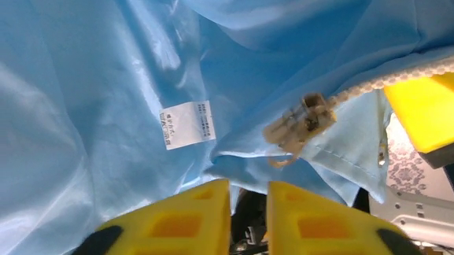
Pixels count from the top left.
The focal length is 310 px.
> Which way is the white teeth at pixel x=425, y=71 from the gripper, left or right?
right
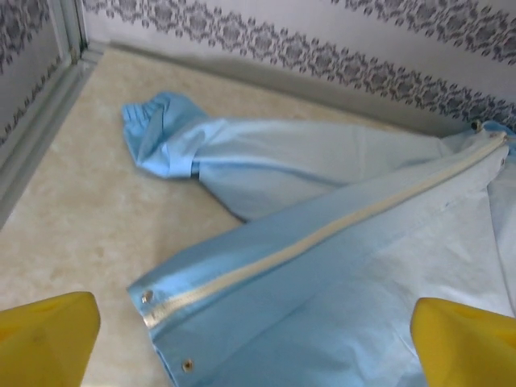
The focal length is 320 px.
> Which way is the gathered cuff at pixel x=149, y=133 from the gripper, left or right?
left
